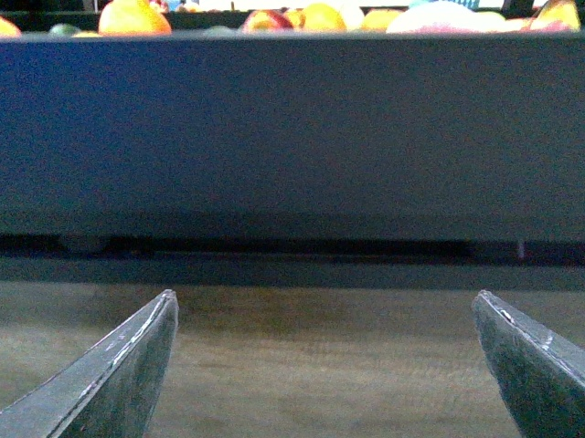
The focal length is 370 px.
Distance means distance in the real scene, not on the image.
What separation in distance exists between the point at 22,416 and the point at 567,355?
0.100 meters

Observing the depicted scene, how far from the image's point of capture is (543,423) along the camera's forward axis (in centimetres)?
7.7

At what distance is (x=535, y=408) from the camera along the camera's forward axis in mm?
79

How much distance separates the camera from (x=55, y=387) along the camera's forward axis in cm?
6.5

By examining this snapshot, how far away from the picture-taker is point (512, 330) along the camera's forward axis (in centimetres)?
8.4

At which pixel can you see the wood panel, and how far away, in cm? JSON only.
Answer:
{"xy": [320, 366], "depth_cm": 28.0}

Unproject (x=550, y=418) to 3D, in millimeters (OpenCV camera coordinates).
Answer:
(54, 41, 75)

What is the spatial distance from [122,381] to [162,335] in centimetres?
1.8

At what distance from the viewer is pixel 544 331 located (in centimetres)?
8.1

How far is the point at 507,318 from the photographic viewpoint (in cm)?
8.6

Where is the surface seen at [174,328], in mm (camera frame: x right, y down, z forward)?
(-32, 28, 98)

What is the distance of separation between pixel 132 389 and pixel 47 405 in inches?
0.75

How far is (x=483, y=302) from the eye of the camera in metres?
0.098

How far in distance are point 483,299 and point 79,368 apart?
9.7 centimetres

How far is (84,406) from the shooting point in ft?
0.205
